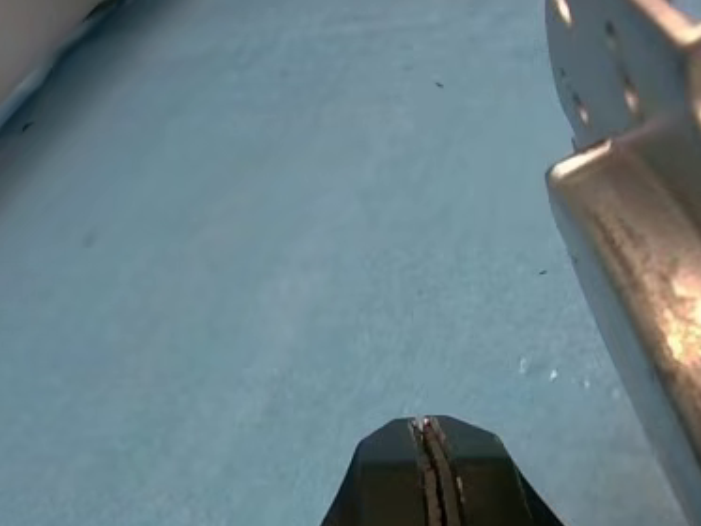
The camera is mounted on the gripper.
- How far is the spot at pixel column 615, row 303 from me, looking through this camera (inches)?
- Roughly 3 in.
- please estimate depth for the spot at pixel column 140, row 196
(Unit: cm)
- I'd estimate 34 cm.
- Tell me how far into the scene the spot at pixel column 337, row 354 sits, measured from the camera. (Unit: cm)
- Estimated at 23 cm.
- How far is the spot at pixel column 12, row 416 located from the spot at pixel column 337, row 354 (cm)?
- Around 13 cm, point to point.
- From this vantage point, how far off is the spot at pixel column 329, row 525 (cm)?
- Estimated at 7 cm.
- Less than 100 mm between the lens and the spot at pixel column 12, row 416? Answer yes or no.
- no
